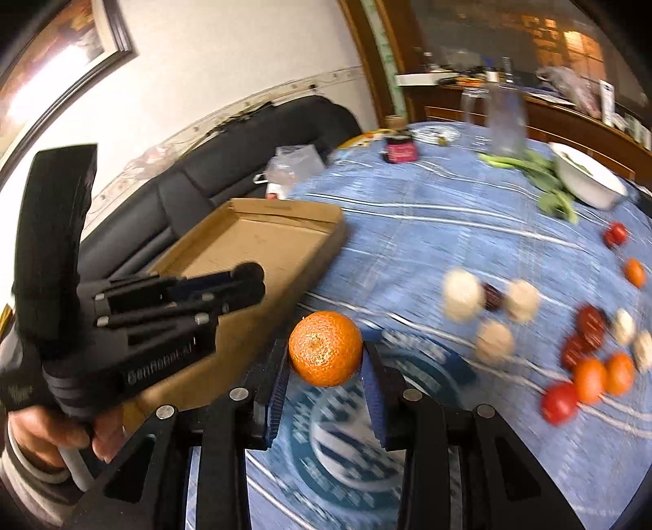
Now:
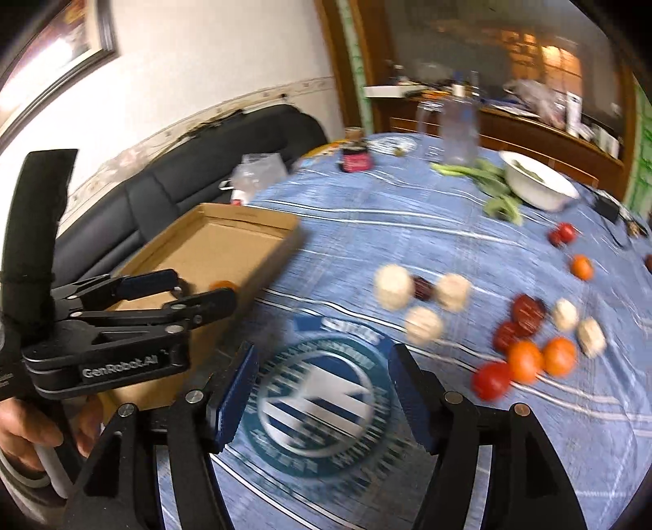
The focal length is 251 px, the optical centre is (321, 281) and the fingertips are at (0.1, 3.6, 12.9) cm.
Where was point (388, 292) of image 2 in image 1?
[455, 301]
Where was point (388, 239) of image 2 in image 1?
[446, 238]
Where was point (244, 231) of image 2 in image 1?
[281, 226]
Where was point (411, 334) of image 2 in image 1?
[480, 350]
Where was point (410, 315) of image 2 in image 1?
[480, 328]
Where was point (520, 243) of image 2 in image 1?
[579, 245]
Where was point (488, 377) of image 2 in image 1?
[556, 399]
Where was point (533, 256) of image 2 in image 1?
[594, 260]
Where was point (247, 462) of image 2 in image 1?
[296, 493]
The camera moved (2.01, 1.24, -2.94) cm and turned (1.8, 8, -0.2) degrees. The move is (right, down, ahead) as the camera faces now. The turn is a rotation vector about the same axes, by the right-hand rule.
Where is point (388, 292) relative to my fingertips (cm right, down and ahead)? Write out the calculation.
In image 1: (455, 301)
Lens distortion: too large to triangulate
Depth ≈ 20.0 cm
Right of the camera = (x - centre x) · depth / focal length = (388 - 321) · 20.0 / 251 = 5.3 cm
Down from the camera = (y - centre y) · depth / focal length = (292 - 281) · 20.0 / 251 = 0.9 cm
Offset = (right, down, depth) - fingertips = (5.3, 0.9, 20.0) - (0.1, 3.6, 12.9) = (5.2, -2.7, 7.1) cm
Between the fingers? no
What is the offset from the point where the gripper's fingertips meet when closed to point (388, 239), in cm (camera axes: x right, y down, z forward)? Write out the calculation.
In image 1: (446, 238)
Lens distortion: too large to triangulate
Depth ≈ 28.9 cm
Right of the camera ≈ 8.0 cm
Down from the camera ≈ -5.0 cm
Offset = (right, down, depth) - fingertips = (8.0, -5.0, 28.9) - (0.1, 3.6, 12.9) = (7.9, -8.6, 16.0) cm
Between the fingers? no
